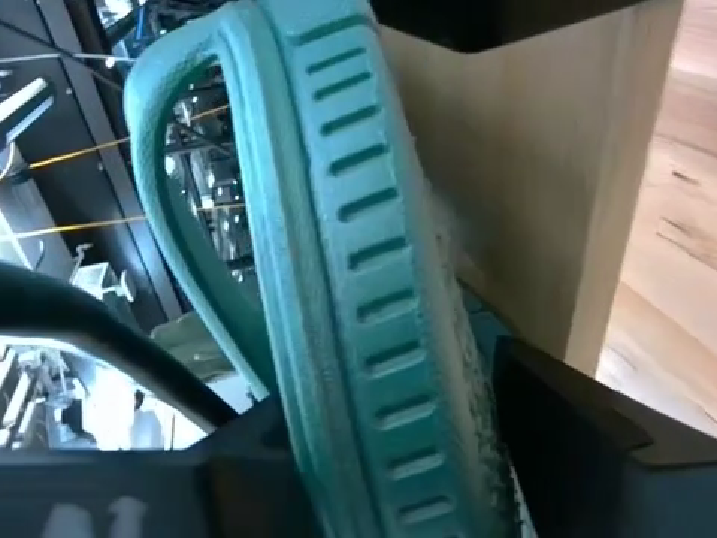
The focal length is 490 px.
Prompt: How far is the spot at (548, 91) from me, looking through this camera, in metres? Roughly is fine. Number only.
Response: 0.10

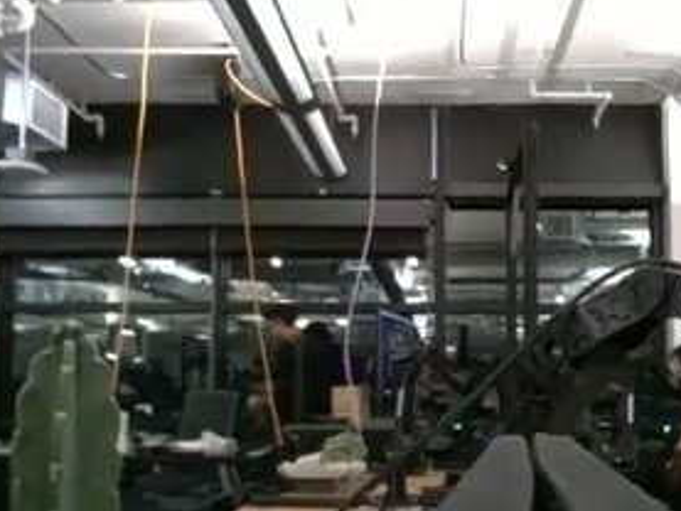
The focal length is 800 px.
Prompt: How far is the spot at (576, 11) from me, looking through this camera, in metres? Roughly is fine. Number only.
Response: 4.24

